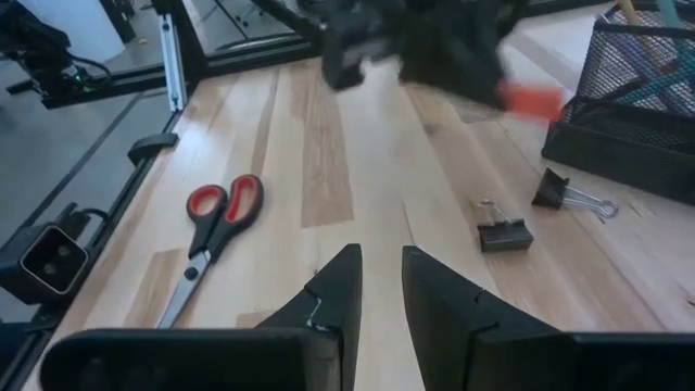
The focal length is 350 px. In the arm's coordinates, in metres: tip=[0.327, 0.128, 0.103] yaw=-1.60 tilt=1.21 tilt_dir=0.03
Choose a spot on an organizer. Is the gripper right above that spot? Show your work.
Organizer: pixel (621, 137)
Where the gripper would land: below the image
Gap right in the image ≈ 0.185 m
Gap up in the image ≈ 0.159 m
Image right, in the arm's axes = (cos(yaw), sin(yaw)) = (cos(-1.60), sin(-1.60)) = (-0.029, -1.000)
Image up, in the arm's axes = (-sin(yaw), cos(yaw)) = (1.000, -0.029)
Move = gap right * image right + gap up * image up = 0.185 * (-0.029, -1.000) + 0.159 * (1.000, -0.029) = (0.154, -0.190) m
Target = tip + move = (0.327, 0.128) + (0.154, -0.190) = (0.481, -0.062) m
Length of the move = sqrt(0.154^2 + (-0.190)^2) = 0.245 m
Lined up (within 0.02 m)? 0.245 >= 0.02, so no
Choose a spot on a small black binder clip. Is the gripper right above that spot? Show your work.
Small black binder clip: pixel (505, 235)
Where the gripper would land: below the image
Gap right in the image ≈ 0.086 m
Gap up in the image ≈ 0.101 m
Image right, in the arm's axes = (cos(yaw), sin(yaw)) = (cos(-1.60), sin(-1.60)) = (-0.029, -1.000)
Image up, in the arm's axes = (-sin(yaw), cos(yaw)) = (1.000, -0.029)
Move = gap right * image right + gap up * image up = 0.086 * (-0.029, -1.000) + 0.101 * (1.000, -0.029) = (0.099, -0.089) m
Target = tip + move = (0.327, 0.128) + (0.099, -0.089) = (0.426, 0.039) m
Length of the move = sqrt(0.099^2 + (-0.089)^2) = 0.133 m
Lined up (within 0.02 m)? 0.133 >= 0.02, so no
